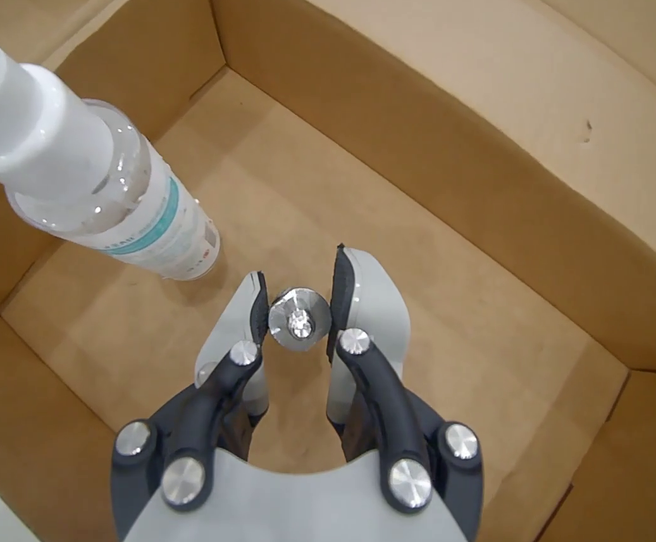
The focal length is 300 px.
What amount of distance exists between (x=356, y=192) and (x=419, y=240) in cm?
4.6

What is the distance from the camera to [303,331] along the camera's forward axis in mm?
110

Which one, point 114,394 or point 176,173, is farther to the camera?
point 176,173

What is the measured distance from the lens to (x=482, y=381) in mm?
165

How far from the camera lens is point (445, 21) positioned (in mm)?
144

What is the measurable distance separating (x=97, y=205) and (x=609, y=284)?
0.203 meters

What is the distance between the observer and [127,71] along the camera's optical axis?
13.7cm

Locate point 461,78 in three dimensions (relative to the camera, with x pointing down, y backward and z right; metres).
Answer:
(-0.079, -0.125, 0.054)

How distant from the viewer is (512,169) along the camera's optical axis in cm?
12.7

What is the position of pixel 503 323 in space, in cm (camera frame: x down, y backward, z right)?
(2.9, -17.1, 9.7)

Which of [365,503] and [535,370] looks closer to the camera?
[365,503]

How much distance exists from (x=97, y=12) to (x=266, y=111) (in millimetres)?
91

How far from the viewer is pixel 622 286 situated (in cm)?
13.6

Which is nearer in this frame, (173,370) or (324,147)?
(173,370)

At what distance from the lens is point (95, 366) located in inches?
5.84

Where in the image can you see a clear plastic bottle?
[107, 205]

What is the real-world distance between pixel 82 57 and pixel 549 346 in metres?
0.270

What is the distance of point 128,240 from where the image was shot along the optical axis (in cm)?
9.2
